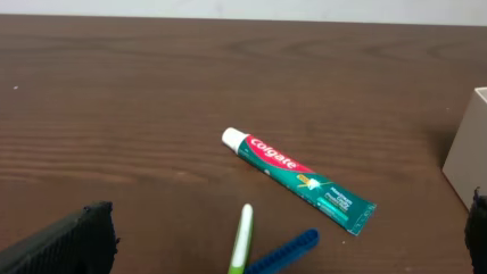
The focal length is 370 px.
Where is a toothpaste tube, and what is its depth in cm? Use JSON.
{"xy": [330, 198], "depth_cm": 28.9}
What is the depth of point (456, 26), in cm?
62.6
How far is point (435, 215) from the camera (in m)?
0.295
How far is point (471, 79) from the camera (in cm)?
48.1
